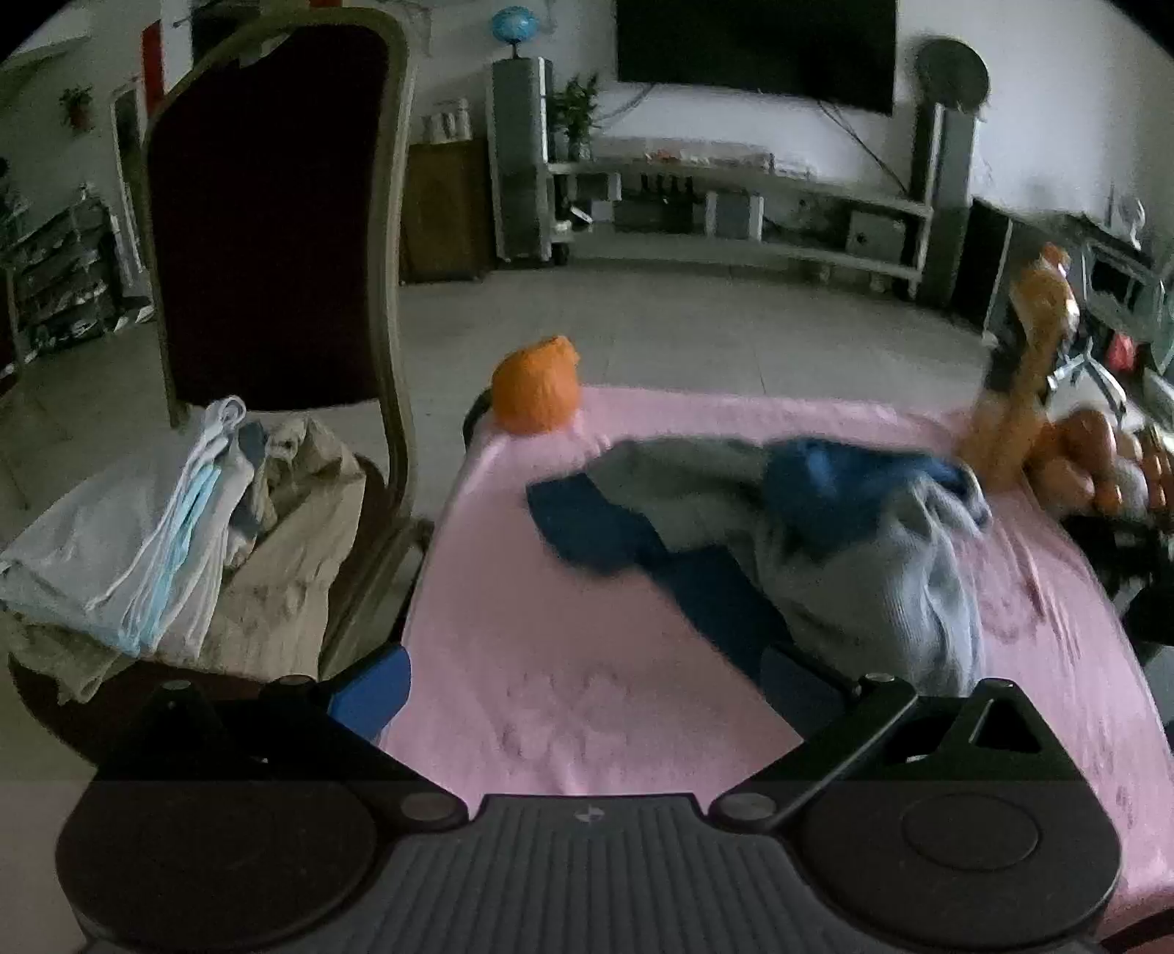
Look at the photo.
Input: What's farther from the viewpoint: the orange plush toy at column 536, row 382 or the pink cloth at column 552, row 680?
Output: It would be the orange plush toy.
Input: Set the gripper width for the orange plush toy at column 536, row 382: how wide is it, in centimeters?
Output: Something like 9.4 cm.
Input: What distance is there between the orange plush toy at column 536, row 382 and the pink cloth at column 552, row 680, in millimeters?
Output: Looks like 302 mm.
